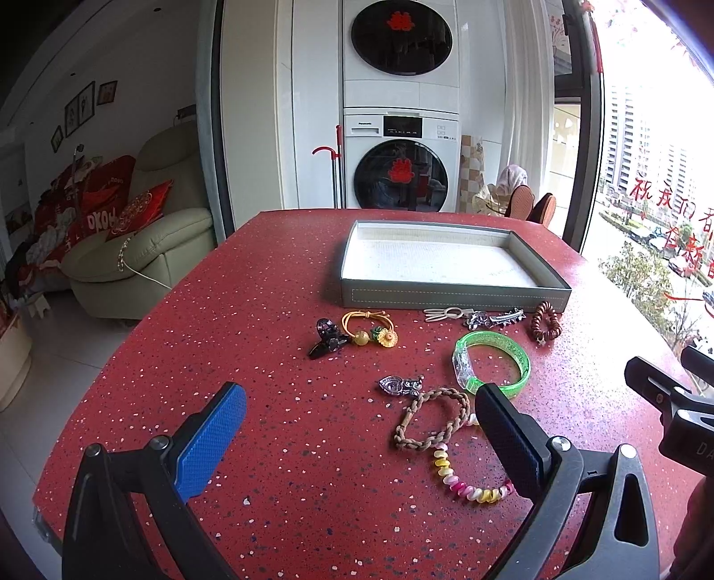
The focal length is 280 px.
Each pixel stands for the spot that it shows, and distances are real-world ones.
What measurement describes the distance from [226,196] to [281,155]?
1.065 ft

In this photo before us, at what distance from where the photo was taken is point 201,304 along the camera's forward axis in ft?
1.055

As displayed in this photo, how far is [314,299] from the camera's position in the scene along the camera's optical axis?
1.066 feet

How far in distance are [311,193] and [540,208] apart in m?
1.147

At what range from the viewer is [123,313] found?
955 millimetres

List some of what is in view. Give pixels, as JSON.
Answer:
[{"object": "braided bracelet", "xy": [432, 418]}]

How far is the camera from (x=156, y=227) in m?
0.840

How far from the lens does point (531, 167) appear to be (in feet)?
3.408

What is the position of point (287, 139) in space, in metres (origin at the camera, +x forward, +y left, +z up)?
(1.118, 0.350, 0.796)

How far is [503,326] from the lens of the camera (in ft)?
0.910

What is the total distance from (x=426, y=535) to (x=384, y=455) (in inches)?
2.53

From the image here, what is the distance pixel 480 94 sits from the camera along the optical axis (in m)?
1.073

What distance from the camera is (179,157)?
1.192m

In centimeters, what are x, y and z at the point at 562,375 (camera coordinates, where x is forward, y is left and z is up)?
(21.1, -19.8, -6.8)

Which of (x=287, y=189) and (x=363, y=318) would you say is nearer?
(x=363, y=318)

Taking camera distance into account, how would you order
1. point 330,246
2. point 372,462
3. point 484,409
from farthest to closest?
1. point 330,246
2. point 372,462
3. point 484,409

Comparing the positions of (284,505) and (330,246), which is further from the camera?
(330,246)

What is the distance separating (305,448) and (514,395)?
0.564 feet
